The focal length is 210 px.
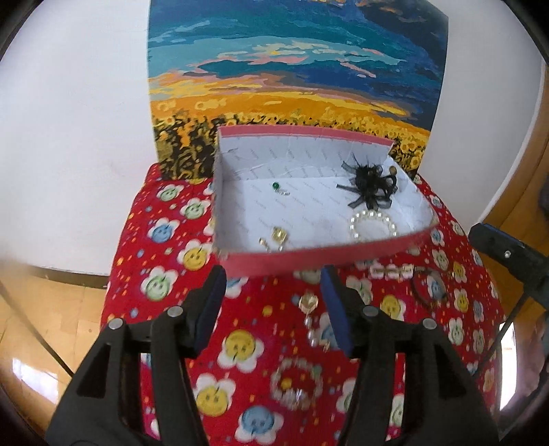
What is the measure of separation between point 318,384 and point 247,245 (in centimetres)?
16.0

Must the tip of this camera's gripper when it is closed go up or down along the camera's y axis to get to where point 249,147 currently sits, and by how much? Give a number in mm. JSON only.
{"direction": "up", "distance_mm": 131}

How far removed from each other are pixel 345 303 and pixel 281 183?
246 mm

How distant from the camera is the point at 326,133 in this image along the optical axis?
0.884 feet

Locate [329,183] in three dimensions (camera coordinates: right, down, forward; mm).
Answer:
(92, -57, 322)

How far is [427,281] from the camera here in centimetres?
20.9

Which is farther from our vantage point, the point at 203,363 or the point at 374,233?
the point at 374,233

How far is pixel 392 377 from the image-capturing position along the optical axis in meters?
0.043

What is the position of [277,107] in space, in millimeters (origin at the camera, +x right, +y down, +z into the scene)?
(8, -152, 259)

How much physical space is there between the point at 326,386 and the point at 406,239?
0.174 metres

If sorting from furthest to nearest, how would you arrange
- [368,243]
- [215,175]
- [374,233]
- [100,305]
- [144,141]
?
1. [100,305]
2. [144,141]
3. [374,233]
4. [215,175]
5. [368,243]

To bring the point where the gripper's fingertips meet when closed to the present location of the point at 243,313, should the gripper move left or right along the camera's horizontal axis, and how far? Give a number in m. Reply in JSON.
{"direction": "left", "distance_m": 0.026}

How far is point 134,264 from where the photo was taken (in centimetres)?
19.6

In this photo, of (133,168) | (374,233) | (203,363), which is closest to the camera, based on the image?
(203,363)

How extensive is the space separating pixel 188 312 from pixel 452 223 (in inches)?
17.16

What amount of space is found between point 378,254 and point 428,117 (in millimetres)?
300

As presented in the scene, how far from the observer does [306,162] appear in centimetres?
30.9

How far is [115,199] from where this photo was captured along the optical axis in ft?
1.201

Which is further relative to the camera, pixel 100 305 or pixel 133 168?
pixel 100 305

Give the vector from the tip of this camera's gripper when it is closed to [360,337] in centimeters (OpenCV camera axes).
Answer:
(3.4, 1.0, -6.5)

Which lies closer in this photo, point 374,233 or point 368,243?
point 368,243

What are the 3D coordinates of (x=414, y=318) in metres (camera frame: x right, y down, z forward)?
(0.161, 0.112, 0.177)

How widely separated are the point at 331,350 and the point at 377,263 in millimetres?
115

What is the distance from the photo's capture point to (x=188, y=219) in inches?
9.82

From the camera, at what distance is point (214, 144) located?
0.919ft

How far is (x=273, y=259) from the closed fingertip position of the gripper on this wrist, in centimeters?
5.0

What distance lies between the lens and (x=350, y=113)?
0.898 feet
